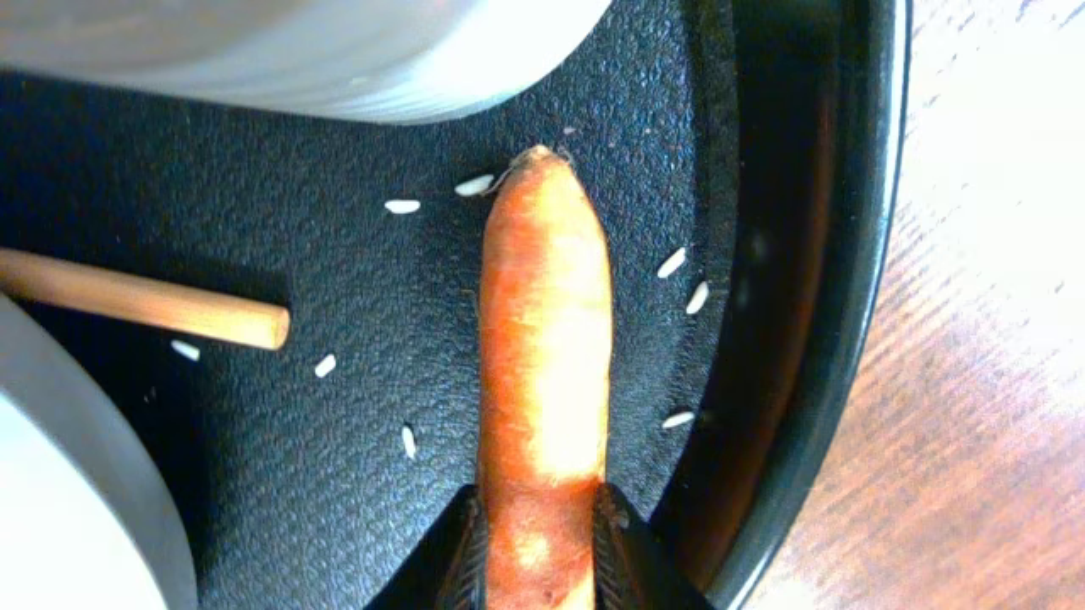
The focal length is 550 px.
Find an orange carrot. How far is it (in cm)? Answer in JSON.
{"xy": [543, 339], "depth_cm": 8.4}
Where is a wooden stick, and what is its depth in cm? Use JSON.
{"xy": [153, 297], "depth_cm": 10.0}
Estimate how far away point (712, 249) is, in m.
0.100
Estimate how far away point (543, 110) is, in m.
0.091
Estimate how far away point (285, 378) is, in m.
0.111
